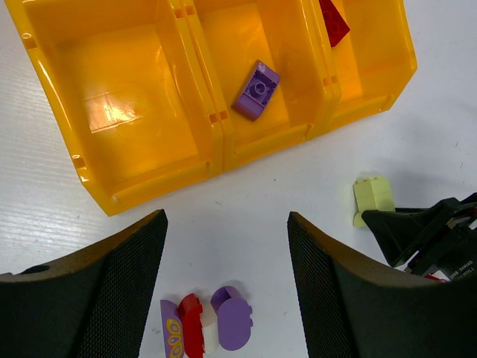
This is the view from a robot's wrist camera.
Counting pixel rows from the top of the image, which of the purple lego at pixel 250,104 or the yellow-green lego at pixel 373,193 has the lower row index? -> The purple lego
If objects were handed over in order from the top of the image to the bottom, which of the purple lego at pixel 250,104 or the yellow-green lego at pixel 373,193 would be handed over first? -> The purple lego
